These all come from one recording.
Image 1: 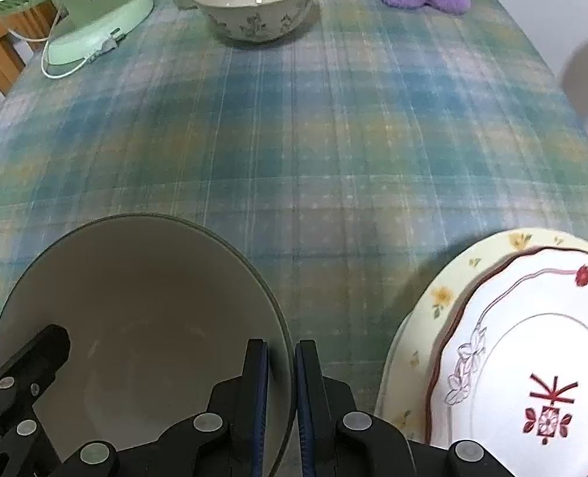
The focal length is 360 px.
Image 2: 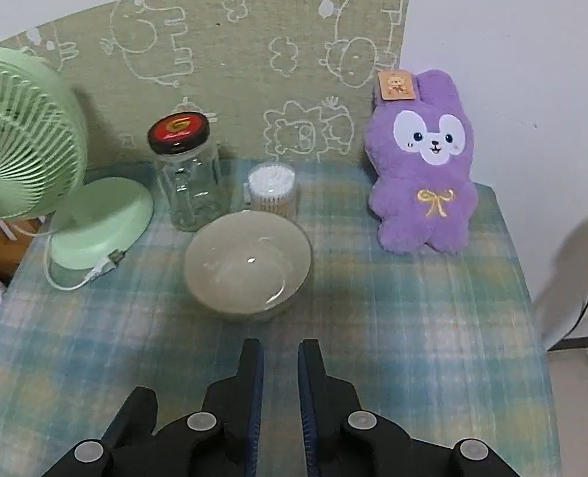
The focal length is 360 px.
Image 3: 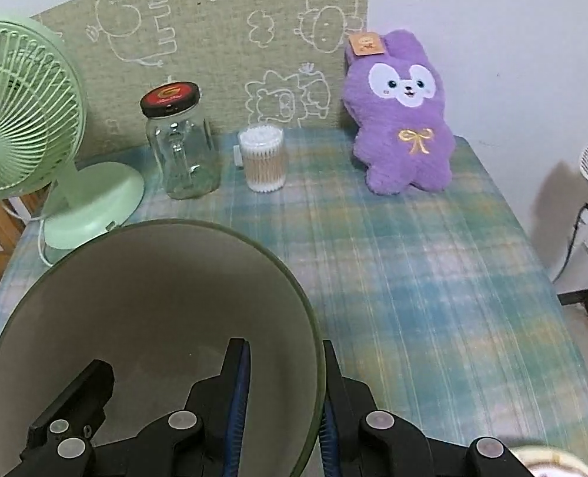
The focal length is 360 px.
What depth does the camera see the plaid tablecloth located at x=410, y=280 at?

about 361mm

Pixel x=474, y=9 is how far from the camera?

about 400mm

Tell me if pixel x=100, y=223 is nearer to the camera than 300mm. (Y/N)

N

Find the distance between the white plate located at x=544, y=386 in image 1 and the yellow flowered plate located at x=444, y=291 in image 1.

about 89mm

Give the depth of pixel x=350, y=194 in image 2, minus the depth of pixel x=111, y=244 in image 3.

362mm

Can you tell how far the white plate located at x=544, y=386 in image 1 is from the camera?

about 158mm

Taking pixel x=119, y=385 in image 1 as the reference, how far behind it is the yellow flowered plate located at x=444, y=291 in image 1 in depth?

about 28mm

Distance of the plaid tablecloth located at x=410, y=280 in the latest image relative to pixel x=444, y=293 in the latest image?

about 38mm

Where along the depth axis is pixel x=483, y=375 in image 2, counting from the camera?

about 322mm

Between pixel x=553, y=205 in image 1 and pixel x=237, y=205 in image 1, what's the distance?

about 250mm

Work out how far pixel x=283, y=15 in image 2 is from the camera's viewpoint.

about 368mm

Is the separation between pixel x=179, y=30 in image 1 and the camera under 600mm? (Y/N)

Y

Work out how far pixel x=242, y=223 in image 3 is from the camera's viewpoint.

about 426mm

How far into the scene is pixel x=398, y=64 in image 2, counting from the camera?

about 404mm

